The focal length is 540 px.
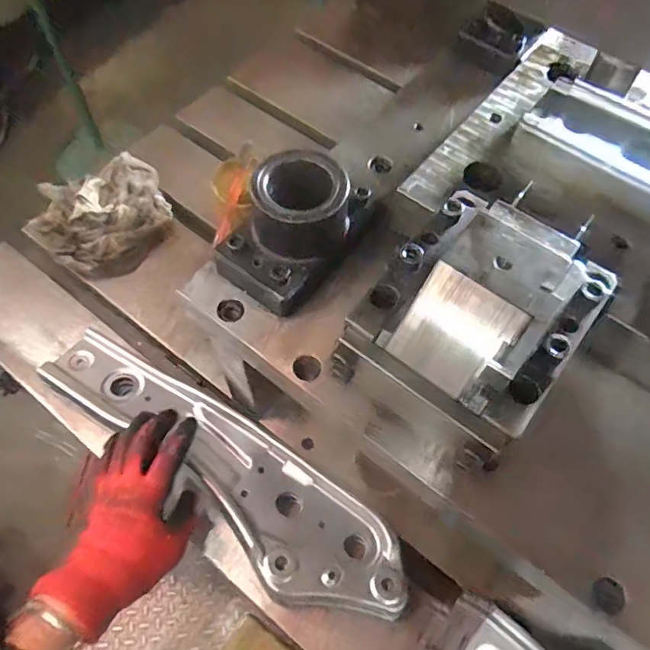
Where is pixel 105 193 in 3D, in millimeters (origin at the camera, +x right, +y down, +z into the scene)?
(-299, -179, 730)

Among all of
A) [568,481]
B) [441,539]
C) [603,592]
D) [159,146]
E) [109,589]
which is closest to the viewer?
[603,592]

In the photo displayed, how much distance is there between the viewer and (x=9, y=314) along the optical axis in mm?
673

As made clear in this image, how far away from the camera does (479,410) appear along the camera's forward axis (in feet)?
1.068

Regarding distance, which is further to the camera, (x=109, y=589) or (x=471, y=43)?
(x=471, y=43)

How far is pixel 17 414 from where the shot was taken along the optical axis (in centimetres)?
156.0

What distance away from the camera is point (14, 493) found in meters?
1.576

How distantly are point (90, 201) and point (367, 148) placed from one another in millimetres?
385

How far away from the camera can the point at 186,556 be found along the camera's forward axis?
2.407ft

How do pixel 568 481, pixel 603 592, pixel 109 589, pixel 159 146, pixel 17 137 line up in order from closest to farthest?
pixel 603 592 < pixel 568 481 < pixel 109 589 < pixel 159 146 < pixel 17 137

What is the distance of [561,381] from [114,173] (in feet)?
2.085

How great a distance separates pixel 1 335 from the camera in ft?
2.140

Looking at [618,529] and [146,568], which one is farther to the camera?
[146,568]

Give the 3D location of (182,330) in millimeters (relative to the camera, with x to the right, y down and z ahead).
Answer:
(-179, 7, 673)

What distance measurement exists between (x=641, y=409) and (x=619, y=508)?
0.243 ft

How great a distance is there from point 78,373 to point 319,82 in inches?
24.60

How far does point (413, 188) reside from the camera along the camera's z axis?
1.370 ft

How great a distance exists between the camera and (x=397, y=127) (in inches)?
20.31

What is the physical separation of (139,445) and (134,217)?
1.122 feet

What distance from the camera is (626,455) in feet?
1.247

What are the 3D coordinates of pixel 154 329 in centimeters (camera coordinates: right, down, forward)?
(-21.3, 0.6, 67.1)

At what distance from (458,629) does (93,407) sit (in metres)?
0.432
